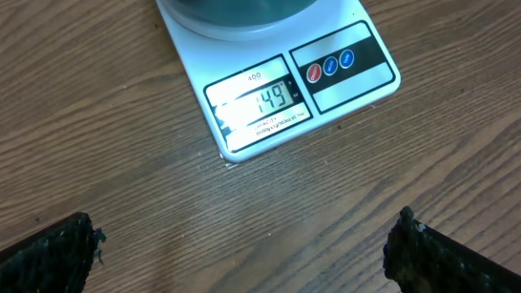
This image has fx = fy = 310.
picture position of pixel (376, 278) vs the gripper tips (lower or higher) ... lower
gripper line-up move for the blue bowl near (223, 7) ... left 1.3 cm; up 5.3 cm
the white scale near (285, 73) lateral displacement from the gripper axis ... right 3.0 cm
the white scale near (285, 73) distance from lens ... 23.9 cm
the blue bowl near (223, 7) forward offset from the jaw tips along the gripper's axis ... 12.2 cm
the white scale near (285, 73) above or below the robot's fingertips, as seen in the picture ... above
